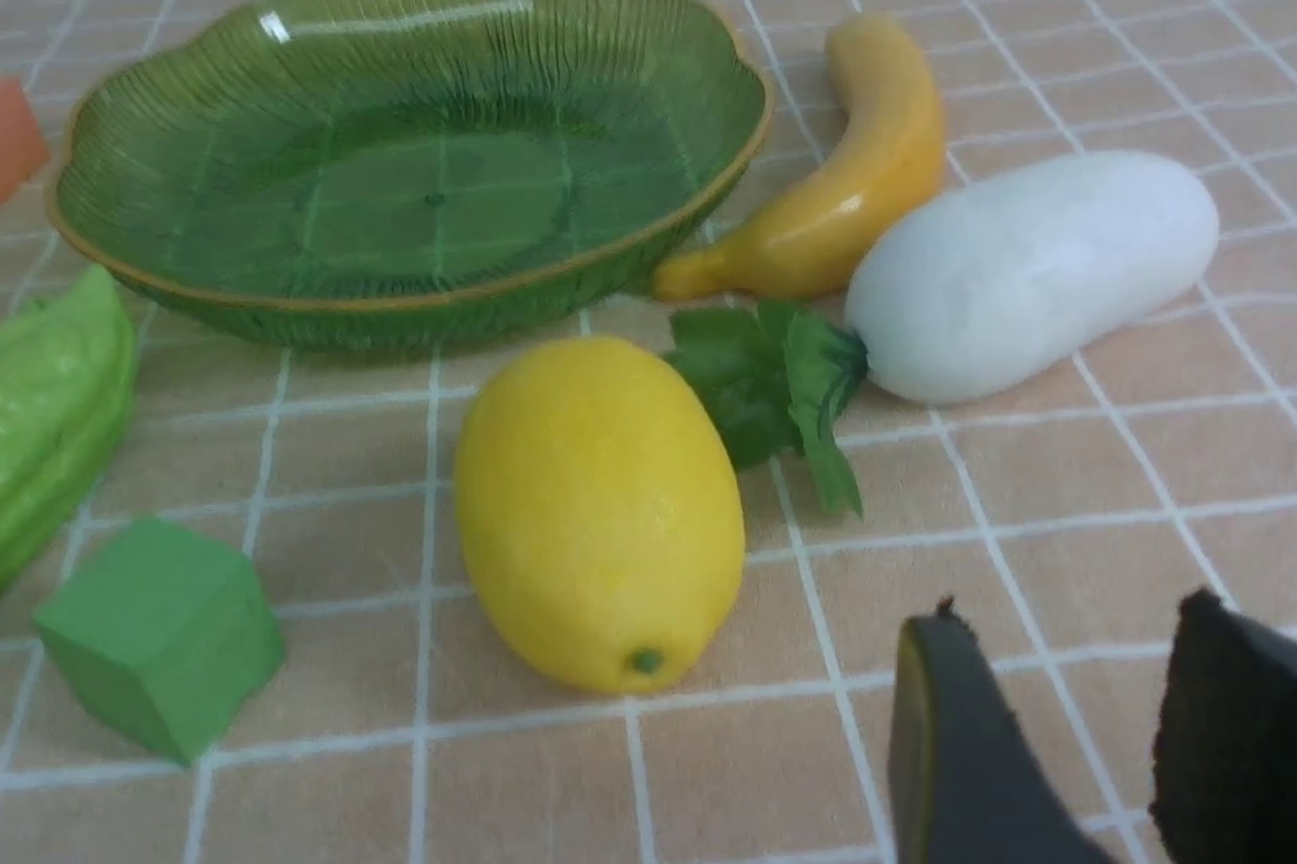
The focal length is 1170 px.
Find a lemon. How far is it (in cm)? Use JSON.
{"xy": [594, 476], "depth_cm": 24.3}
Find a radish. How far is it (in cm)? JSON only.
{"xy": [1056, 249], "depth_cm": 31.7}
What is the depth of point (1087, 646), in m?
0.275
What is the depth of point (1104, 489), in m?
0.312
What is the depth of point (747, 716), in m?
0.267
